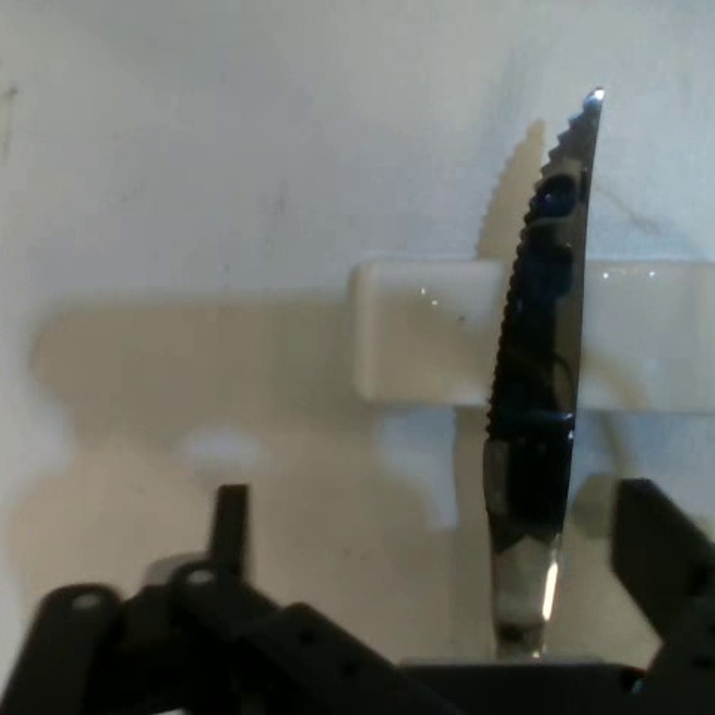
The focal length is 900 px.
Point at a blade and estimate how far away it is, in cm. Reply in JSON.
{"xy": [528, 450], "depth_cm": 18.8}
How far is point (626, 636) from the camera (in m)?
0.207
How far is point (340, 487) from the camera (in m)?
0.214
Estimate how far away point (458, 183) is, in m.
0.206
